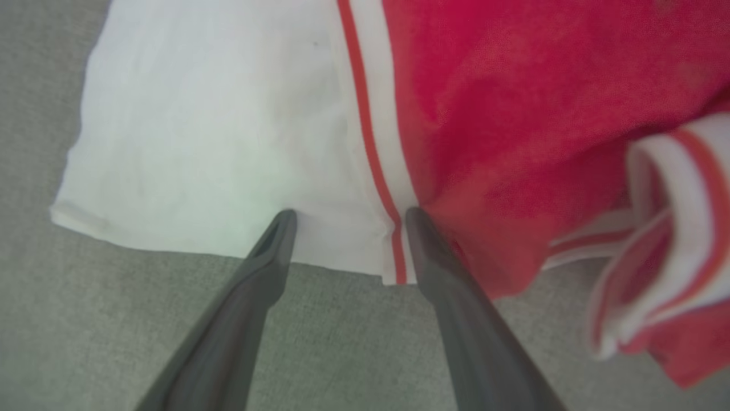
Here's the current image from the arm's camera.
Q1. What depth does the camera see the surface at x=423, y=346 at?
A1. It's about 10.0 centimetres away.

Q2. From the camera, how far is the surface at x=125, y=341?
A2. The surface at x=125, y=341 sits about 10.5 centimetres away.

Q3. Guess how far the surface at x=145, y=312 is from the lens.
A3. Its depth is about 10.3 centimetres.

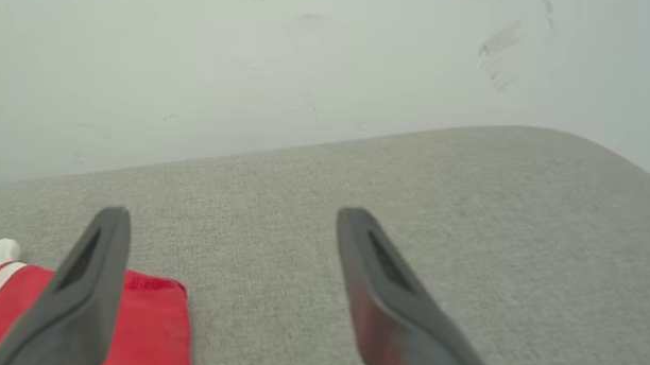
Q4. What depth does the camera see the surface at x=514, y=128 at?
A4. It's about 49.6 centimetres away.

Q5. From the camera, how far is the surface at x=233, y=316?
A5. The surface at x=233, y=316 sits about 25.4 centimetres away.

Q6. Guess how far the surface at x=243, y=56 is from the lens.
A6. Its depth is about 55.6 centimetres.

